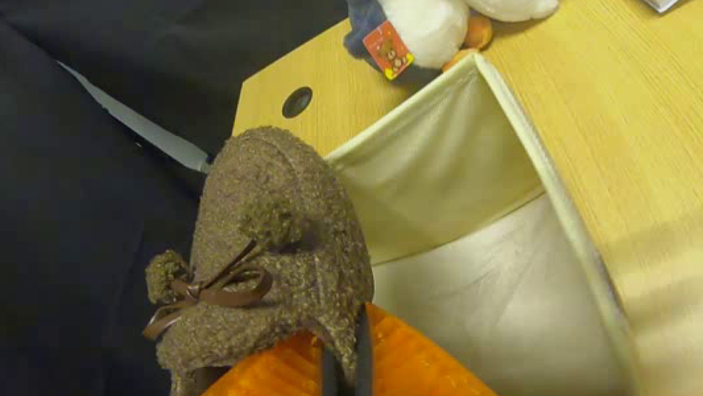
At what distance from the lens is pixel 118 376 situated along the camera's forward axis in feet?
2.27

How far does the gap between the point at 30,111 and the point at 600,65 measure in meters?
0.89

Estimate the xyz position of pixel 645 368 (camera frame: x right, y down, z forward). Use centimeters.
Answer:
(18.5, 13.4, 20.8)

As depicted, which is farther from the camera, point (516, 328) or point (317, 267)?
point (516, 328)

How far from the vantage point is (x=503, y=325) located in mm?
265

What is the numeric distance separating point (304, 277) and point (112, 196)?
0.79 metres

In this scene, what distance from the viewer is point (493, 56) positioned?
0.41 m

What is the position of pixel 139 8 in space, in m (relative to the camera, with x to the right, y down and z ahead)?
(-0.393, -0.385, 0.651)

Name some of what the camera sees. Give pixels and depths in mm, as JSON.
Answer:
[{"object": "brown shoe", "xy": [268, 244], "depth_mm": 137}, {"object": "open box", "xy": [532, 271], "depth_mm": 269}]

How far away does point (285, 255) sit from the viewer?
0.14 metres

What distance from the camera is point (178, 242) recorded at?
0.89 meters

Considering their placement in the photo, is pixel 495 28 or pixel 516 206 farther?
pixel 495 28

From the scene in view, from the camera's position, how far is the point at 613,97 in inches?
12.18

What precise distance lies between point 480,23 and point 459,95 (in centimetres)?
25.8

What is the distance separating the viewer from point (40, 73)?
0.65 meters

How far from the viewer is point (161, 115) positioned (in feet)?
2.89

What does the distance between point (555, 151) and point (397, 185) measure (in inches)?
6.32

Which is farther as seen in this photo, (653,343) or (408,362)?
(653,343)
